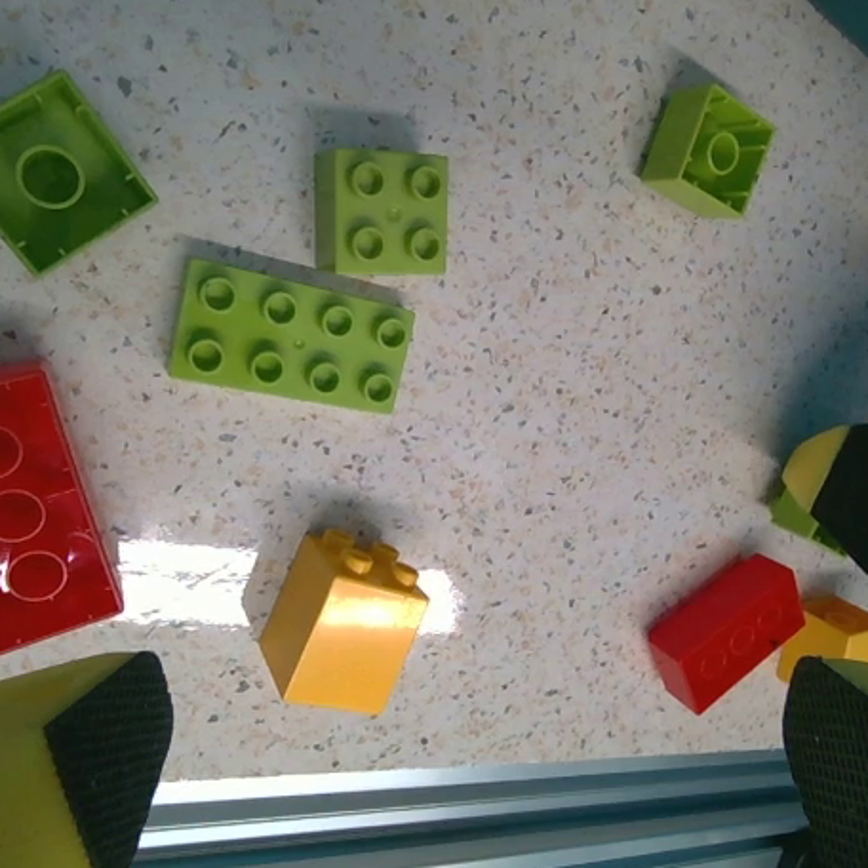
1. Coming at the yellow brick at (349, 608) from the same side as the square green brick at (40, 166): is that the left or right in the camera image?
left
2. Suppose a light puff of air blows the yellow brick at (349, 608) slightly toward the camera's right. Do the yellow brick at (349, 608) and the square green brick at (40, 166) end up closer together or further apart?
further apart
3. If this photo were rotated 180 degrees, which would then sit nearer the bottom edge, the square green brick at (40, 166) or the yellow brick at (349, 608)?
the square green brick
